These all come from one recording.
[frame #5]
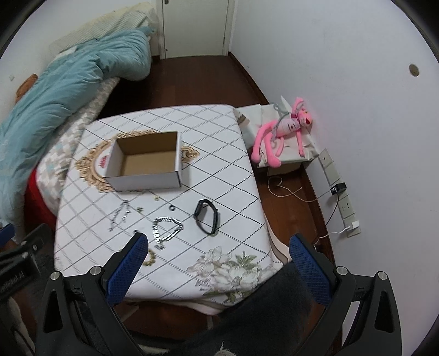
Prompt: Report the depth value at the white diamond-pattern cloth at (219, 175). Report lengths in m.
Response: Around 0.42m

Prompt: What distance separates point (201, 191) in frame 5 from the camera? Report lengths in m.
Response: Around 0.40m

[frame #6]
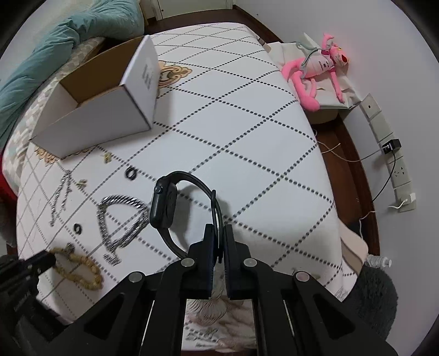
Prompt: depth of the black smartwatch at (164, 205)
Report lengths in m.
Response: Around 0.12m

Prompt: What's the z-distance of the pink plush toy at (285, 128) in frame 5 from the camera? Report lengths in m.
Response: Around 0.81m

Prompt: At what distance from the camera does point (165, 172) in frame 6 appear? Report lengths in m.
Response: Around 0.16m

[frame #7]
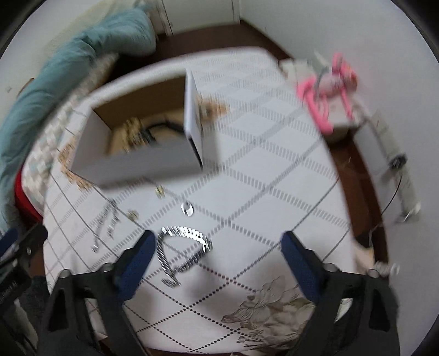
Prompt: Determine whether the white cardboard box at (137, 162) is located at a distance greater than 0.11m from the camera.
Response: Yes

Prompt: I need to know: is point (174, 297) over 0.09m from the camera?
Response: Yes

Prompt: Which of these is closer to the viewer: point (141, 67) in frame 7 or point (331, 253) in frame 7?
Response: Point (331, 253) in frame 7

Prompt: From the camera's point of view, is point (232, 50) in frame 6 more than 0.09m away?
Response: Yes

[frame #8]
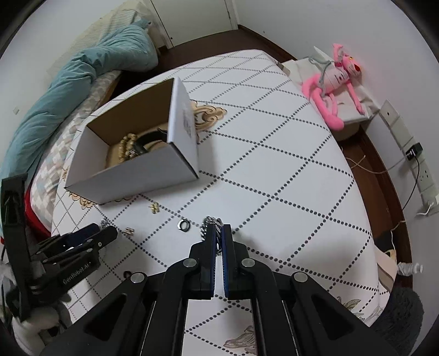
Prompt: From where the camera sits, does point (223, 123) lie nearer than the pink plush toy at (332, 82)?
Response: Yes

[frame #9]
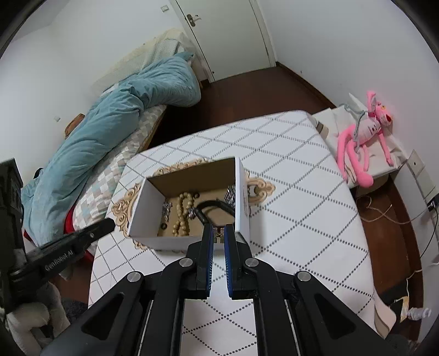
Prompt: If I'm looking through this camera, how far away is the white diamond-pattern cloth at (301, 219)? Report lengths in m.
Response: Around 0.23m

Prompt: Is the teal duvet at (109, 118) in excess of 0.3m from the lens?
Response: Yes

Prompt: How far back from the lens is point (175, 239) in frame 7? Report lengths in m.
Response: Around 0.19m

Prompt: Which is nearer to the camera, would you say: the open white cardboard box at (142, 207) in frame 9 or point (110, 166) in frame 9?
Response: The open white cardboard box at (142, 207) in frame 9

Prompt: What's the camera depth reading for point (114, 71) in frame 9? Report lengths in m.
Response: Around 1.55m

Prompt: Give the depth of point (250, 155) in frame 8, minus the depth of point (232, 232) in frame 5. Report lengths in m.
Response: -0.17m

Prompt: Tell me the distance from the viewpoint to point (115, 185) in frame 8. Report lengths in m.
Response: Around 0.18m

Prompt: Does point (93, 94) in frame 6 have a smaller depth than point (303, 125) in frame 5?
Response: Yes

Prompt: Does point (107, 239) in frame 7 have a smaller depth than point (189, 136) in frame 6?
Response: No

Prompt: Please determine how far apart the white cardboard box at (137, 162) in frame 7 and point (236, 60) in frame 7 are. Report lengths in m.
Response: Around 0.31m

